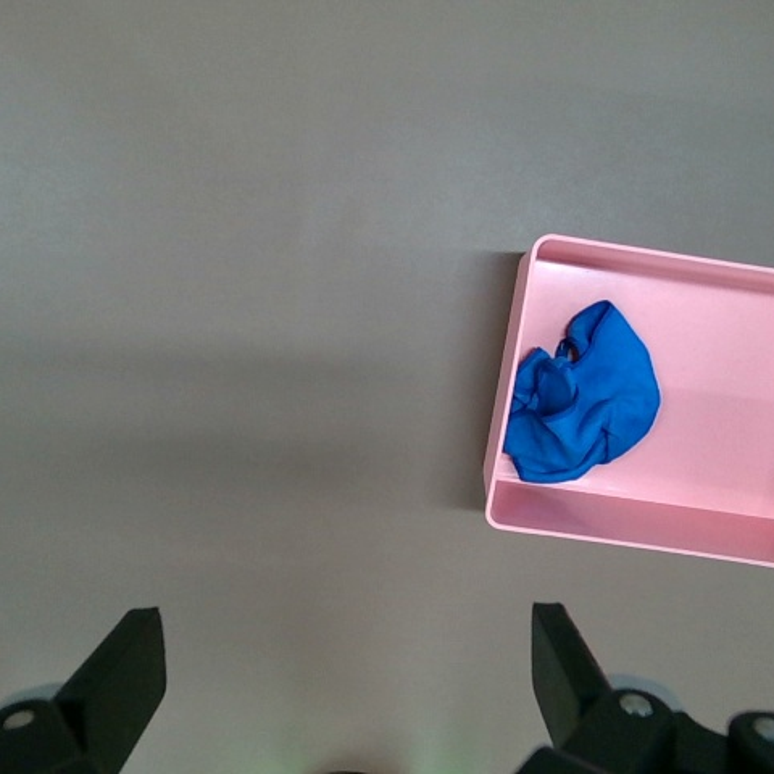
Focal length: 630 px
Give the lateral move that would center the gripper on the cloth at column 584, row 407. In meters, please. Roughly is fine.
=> right: 0.19m
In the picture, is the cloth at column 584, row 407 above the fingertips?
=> yes
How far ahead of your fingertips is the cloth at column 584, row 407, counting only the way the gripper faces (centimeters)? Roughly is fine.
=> about 41cm
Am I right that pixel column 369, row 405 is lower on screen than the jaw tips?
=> no
